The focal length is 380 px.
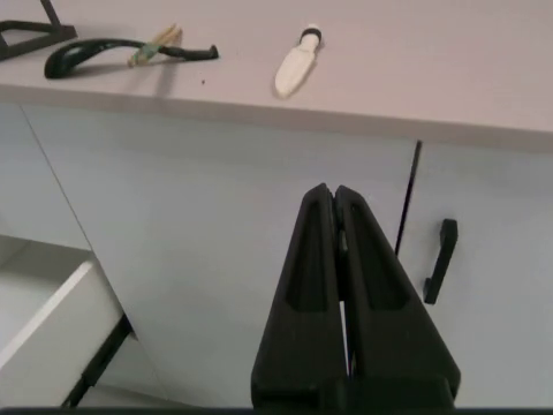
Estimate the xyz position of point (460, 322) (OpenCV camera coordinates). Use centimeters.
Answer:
(22.3, 14.0, 43.6)

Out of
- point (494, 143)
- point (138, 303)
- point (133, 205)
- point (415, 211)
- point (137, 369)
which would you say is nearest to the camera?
point (494, 143)

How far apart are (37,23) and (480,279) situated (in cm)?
62.5

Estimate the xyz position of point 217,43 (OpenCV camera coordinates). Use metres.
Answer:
(-0.065, -0.180, 0.415)

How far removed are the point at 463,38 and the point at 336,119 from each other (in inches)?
9.21

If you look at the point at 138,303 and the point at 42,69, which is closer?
the point at 42,69

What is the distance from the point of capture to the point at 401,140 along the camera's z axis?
30.2 cm

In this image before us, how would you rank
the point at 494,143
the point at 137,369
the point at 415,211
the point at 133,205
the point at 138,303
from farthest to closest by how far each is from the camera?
the point at 137,369 > the point at 138,303 > the point at 133,205 > the point at 415,211 > the point at 494,143

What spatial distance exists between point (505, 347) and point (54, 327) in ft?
1.891

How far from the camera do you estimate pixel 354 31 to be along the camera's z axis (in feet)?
1.446

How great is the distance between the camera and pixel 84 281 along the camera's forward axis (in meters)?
0.538

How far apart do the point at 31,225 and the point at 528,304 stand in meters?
0.619

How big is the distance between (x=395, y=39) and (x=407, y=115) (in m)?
0.179

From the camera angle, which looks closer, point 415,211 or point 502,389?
point 415,211

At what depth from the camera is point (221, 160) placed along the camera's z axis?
0.359 metres

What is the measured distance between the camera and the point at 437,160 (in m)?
0.307

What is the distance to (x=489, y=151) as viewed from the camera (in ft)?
0.953

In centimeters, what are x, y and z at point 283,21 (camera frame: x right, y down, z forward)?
(1.0, -24.8, 49.7)

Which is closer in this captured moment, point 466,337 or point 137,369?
point 466,337

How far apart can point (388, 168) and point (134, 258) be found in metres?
0.347

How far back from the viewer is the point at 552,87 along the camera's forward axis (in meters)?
0.300

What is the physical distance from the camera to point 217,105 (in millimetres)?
309

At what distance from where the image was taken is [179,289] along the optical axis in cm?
51.8
